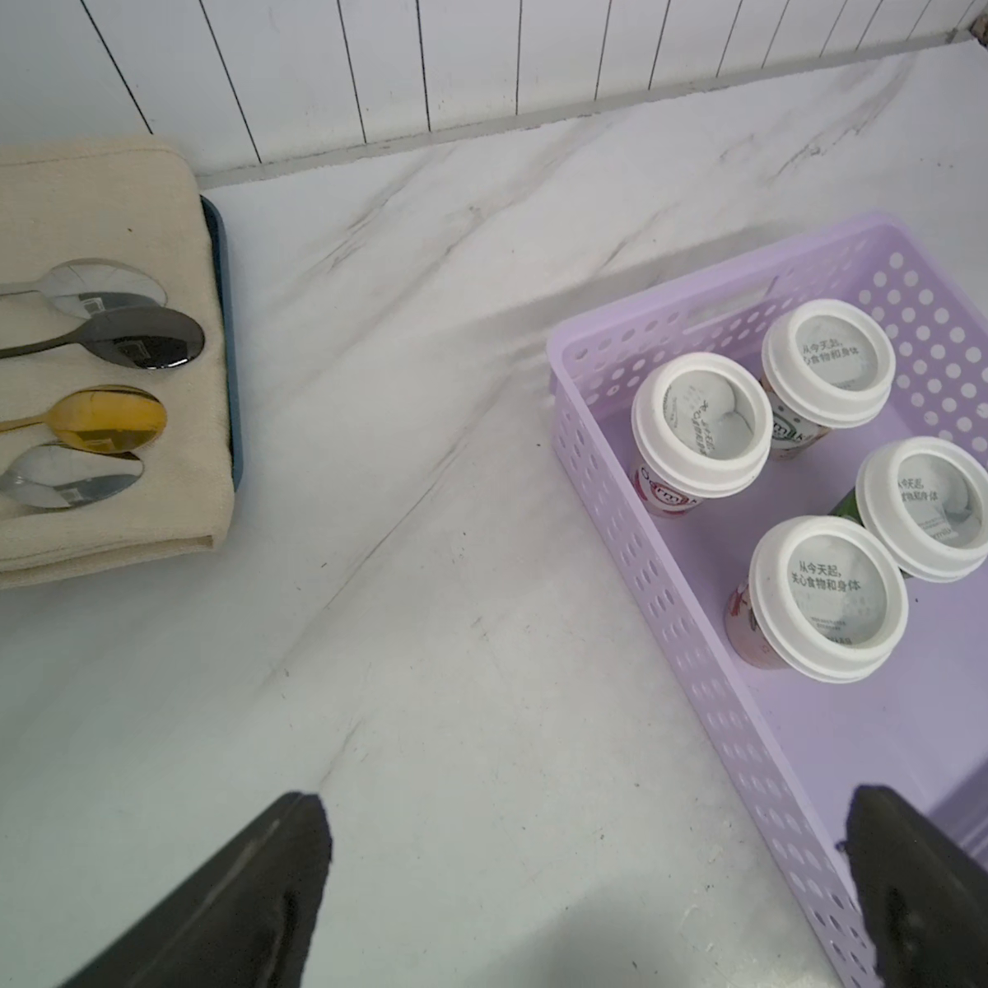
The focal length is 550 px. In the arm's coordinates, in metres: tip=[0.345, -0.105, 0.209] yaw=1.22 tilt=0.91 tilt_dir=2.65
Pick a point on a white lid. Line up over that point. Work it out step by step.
White lid: pixel (831, 632)
Spot straight below the gripper: (498, 782)
Error right in the picture ~ 0.141 m
Error up in the picture ~ 0.056 m
Picture right, in the arm's axes = (cos(yaw), sin(yaw)) = (cos(1.22), sin(1.22)) = (0.344, 0.939)
Picture up, in the arm's axes = (-sin(yaw), cos(yaw)) = (-0.939, 0.344)
Move = error right * picture right + error up * picture up = 0.141 * (0.344, 0.939) + 0.056 * (-0.939, 0.344) = (-0.004, 0.152) m
Goal = tip + move = (0.345, -0.105) + (-0.004, 0.152) = (0.341, 0.047) m
Distance to move = sqrt((-0.004)**2 + 0.152**2) = 0.152 m
Lined up already (within 0.02 m)? 0.152 >= 0.02, so no
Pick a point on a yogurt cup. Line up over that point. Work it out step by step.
Yogurt cup: pixel (826, 344)
Spot straight below the gripper: (498, 782)
Error right in the picture ~ 0.166 m
Error up in the picture ~ 0.204 m
Picture right, in the arm's axes = (cos(yaw), sin(yaw)) = (cos(1.22), sin(1.22)) = (0.344, 0.939)
Picture up, in the arm's axes = (-sin(yaw), cos(yaw)) = (-0.939, 0.344)
Move = error right * picture right + error up * picture up = 0.166 * (0.344, 0.939) + 0.204 * (-0.939, 0.344) = (-0.134, 0.226) m
Goal = tip + move = (0.345, -0.105) + (-0.134, 0.226) = (0.211, 0.121) m
Distance to move = sqrt((-0.134)**2 + 0.226**2) = 0.263 m
Lined up already (within 0.02 m)? 0.263 >= 0.02, so no
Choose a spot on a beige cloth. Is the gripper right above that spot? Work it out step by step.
Beige cloth: pixel (19, 211)
Spot straight below the gripper: (498, 782)
Error right in the picture ~ -0.282 m
Error up in the picture ~ 0.273 m
Picture right, in the arm's axes = (cos(yaw), sin(yaw)) = (cos(1.22), sin(1.22)) = (0.344, 0.939)
Picture up, in the arm's axes = (-sin(yaw), cos(yaw)) = (-0.939, 0.344)
Move = error right * picture right + error up * picture up = -0.282 * (0.344, 0.939) + 0.273 * (-0.939, 0.344) = (-0.353, -0.171) m
Goal = tip + move = (0.345, -0.105) + (-0.353, -0.171) = (-0.008, -0.276) m
Distance to move = sqrt((-0.353)**2 + (-0.171)**2) = 0.392 m
Lined up (within 0.02 m)? 0.392 >= 0.02, so no
